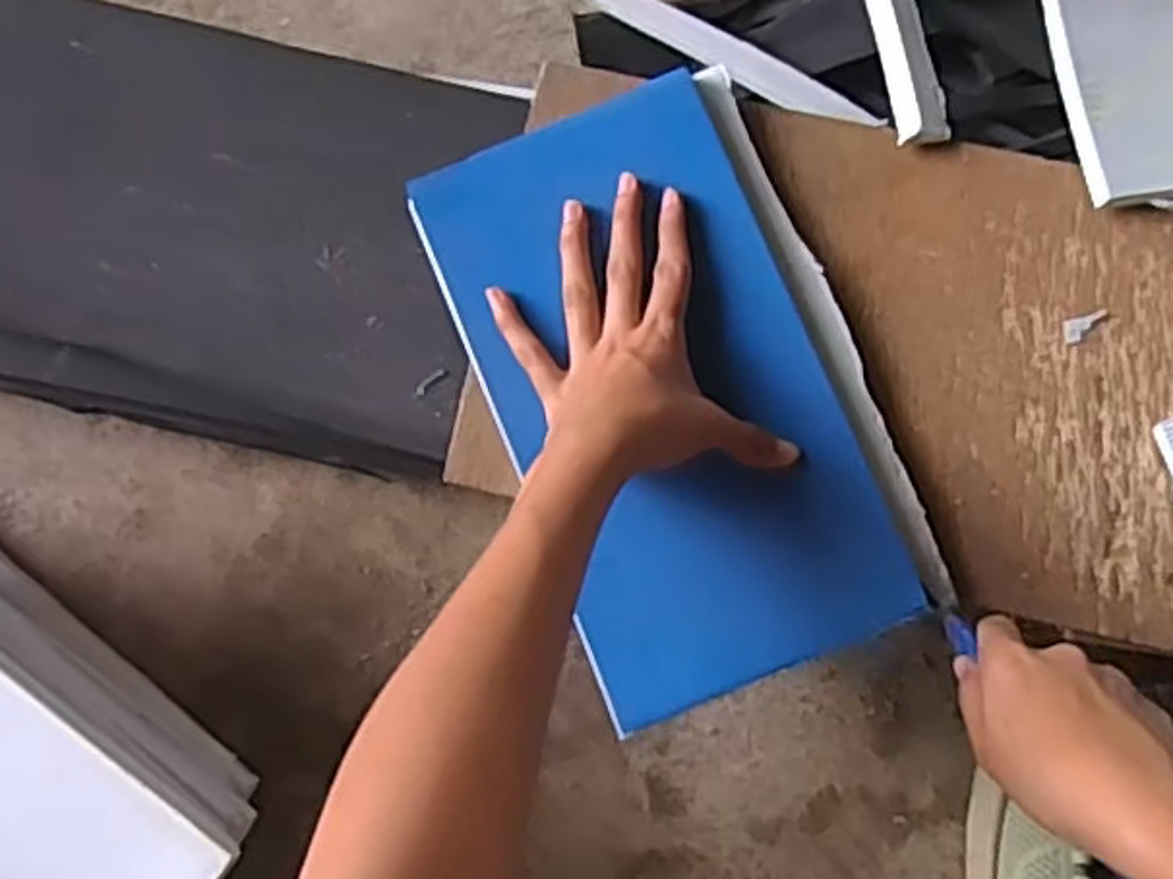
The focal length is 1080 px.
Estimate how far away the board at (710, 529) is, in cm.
51.1
